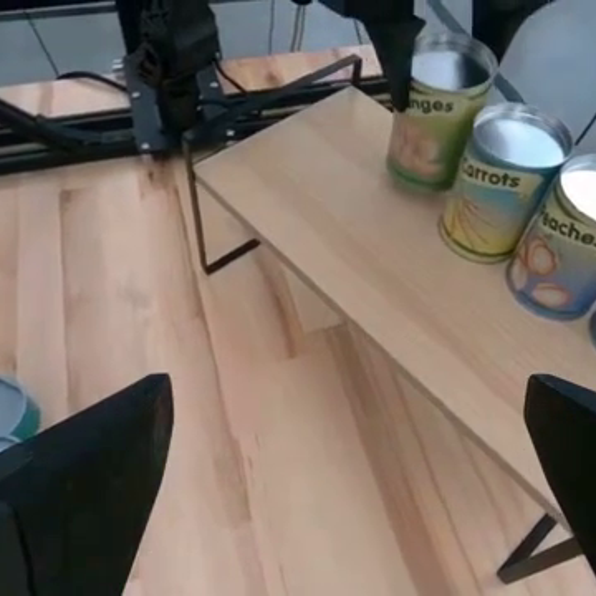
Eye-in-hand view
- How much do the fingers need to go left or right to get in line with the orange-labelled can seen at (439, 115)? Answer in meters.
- Something like 0.086 m right.
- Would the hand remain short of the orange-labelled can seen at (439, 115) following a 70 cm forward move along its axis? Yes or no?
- no
